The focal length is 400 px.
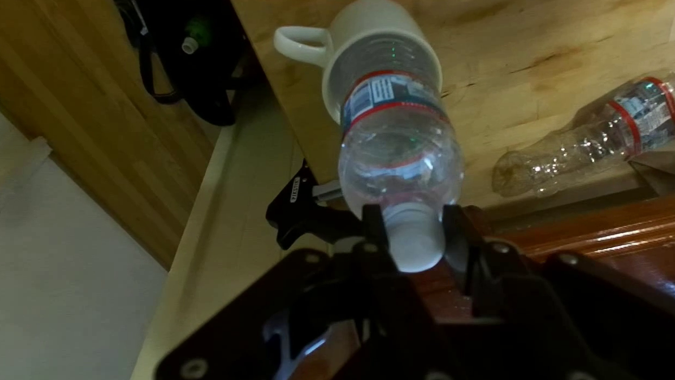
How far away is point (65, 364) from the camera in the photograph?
4.430 ft

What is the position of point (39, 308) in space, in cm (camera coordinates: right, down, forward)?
(-97.6, 38.6, 130.6)

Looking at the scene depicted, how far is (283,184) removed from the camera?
2.589 feet

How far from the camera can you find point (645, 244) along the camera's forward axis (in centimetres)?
30.5

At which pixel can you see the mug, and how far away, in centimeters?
(376, 20), 26.4 centimeters

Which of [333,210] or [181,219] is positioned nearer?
[333,210]

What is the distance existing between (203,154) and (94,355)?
0.836 meters

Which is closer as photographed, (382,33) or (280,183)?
(382,33)

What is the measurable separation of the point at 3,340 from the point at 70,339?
0.738 feet

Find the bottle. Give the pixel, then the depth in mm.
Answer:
(400,150), 182 mm

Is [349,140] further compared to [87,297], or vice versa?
[87,297]

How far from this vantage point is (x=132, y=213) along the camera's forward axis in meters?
1.668

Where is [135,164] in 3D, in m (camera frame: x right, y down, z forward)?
(-0.764, -0.097, 1.505)

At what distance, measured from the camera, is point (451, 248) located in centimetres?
15.5

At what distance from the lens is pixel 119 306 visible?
1620 millimetres

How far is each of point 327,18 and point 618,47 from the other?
0.263 metres

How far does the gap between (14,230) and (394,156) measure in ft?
5.018

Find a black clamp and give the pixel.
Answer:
(308, 210)

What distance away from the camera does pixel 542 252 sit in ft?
1.045

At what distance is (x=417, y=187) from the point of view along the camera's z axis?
0.177 meters
